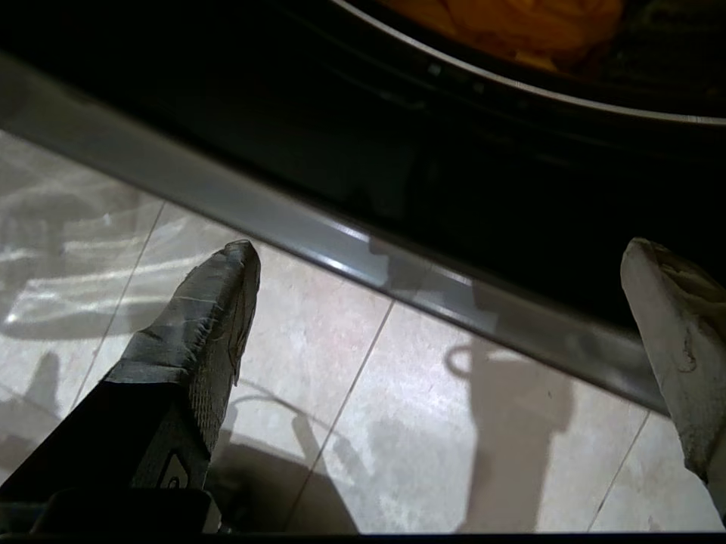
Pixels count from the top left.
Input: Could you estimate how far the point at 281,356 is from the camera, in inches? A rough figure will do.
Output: 26 in
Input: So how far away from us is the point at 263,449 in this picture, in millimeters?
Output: 663 mm
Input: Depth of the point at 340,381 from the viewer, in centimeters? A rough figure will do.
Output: 66 cm
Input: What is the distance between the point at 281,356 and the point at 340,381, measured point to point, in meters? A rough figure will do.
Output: 0.09 m
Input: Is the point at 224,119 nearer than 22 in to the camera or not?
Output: yes
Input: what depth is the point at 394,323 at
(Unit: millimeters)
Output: 649 mm
